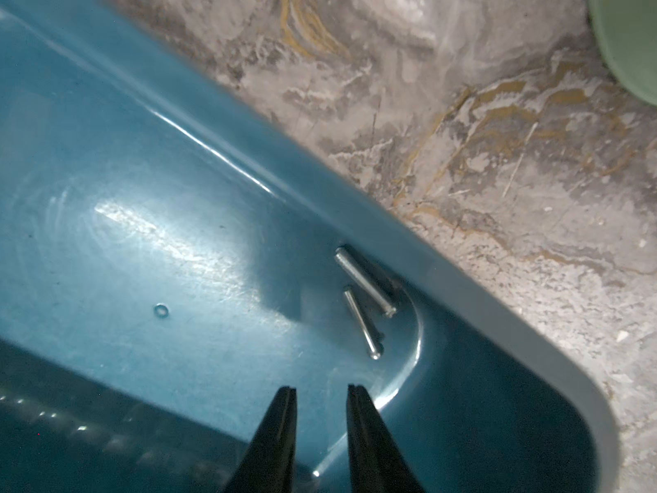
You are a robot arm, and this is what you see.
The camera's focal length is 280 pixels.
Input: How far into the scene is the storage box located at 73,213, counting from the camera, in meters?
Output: Maybe 0.09 meters.
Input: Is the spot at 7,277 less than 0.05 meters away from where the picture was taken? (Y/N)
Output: N
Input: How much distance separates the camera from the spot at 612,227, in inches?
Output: Approximately 5 inches.
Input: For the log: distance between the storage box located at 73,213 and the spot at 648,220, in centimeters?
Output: Estimated: 23 centimeters.
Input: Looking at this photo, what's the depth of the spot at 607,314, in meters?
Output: It's about 0.13 meters away.
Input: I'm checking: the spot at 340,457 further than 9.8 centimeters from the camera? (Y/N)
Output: Y
